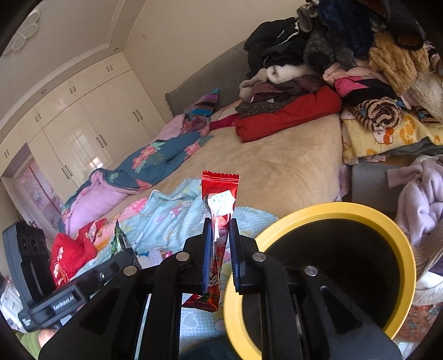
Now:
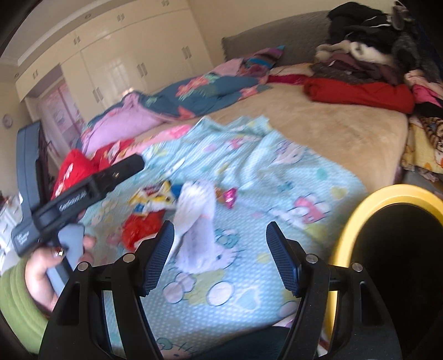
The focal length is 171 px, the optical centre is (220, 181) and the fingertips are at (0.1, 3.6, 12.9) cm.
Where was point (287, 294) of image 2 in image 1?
[215, 314]
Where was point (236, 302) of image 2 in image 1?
[183, 323]
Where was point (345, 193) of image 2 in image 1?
[251, 233]
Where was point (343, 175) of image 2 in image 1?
[249, 218]
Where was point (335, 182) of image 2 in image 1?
[241, 227]
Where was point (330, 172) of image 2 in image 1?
[238, 220]
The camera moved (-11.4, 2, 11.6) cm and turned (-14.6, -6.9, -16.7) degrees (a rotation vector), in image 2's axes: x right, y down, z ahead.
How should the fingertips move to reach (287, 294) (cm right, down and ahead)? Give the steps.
Same point in image 1: (215, 314)
Lens distortion: too large to triangulate
Estimated depth: about 16.0 cm
Right of the camera: about 8.1 cm
Down from the camera: about 13.5 cm
From the fingertips = (right, down, depth) - fingertips = (8.1, 13.5, 16.0) - (0.1, 3.6, 12.9) = (8.0, 9.9, 3.1) cm
Would the fingertips close on that exact spot? no
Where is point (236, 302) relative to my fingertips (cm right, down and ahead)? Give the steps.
Same point in image 1: (183, 323)
Lens distortion: too large to triangulate
Estimated depth: about 16.1 cm
Right of the camera: about 1.8 cm
Down from the camera: about 14.1 cm
From the fingertips = (right, down, depth) - fingertips = (1.8, 14.1, 16.1) - (0.1, 3.6, 12.9) = (1.7, 10.5, 3.2) cm
Would the fingertips close on that exact spot? no
